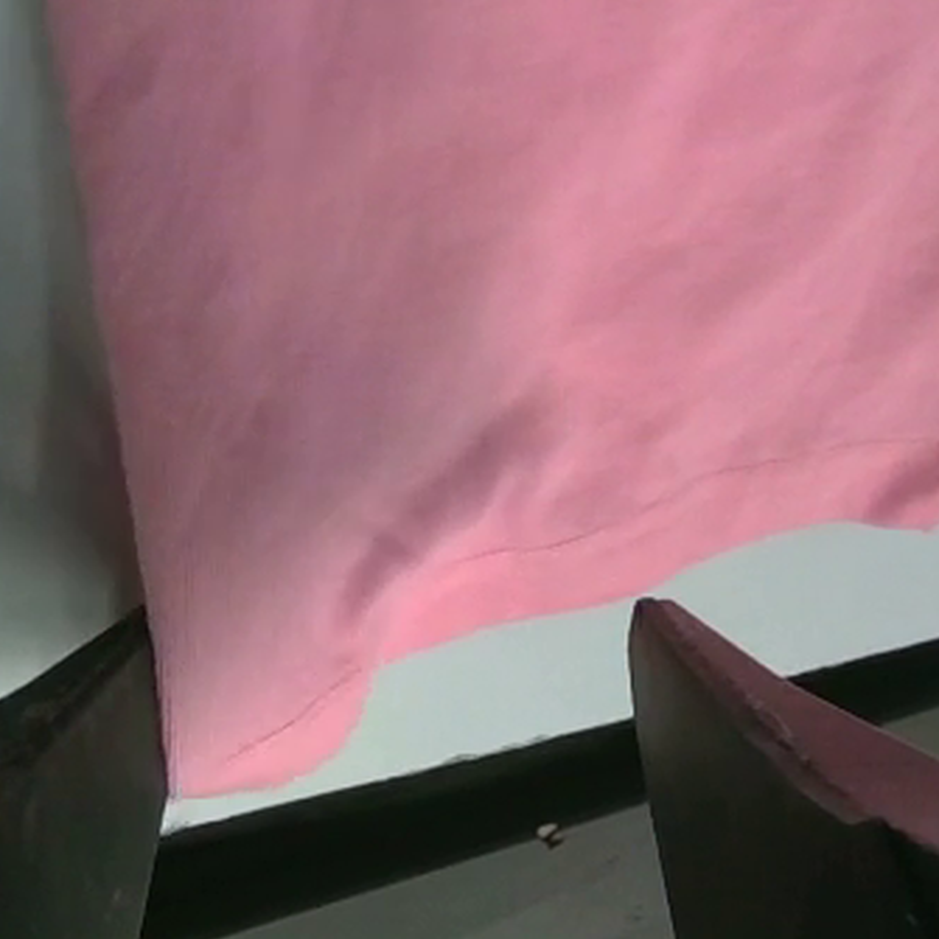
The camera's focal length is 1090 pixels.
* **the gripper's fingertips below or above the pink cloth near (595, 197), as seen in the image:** below
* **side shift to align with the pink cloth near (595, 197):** right 1 inch
